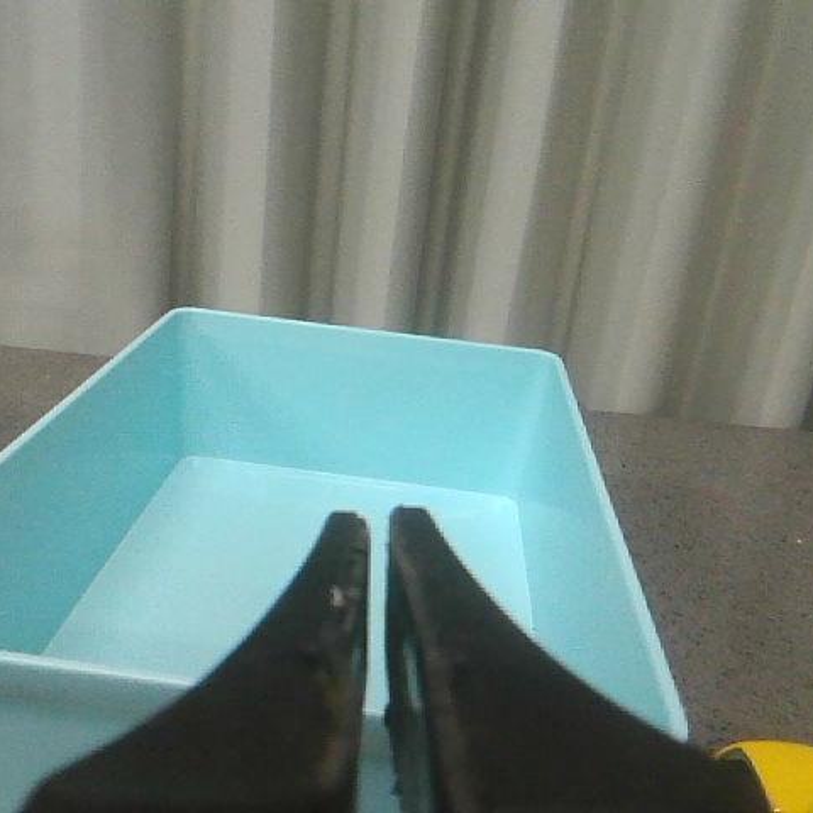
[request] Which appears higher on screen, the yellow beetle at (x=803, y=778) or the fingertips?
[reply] In the camera image, the fingertips appear higher than the yellow beetle at (x=803, y=778).
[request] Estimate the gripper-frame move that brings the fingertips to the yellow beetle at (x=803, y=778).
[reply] Head 6.0 inches right, 6.5 inches down and 5.0 inches forward.
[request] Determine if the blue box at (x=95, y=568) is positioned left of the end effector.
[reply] yes
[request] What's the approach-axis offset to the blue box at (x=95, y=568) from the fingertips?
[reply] Roughly 9.8 inches.
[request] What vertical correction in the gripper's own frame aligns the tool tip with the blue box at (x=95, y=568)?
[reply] The up/down offset of the blue box at (x=95, y=568) from the tool axis, in the gripper's frame, is 6.2 inches down.
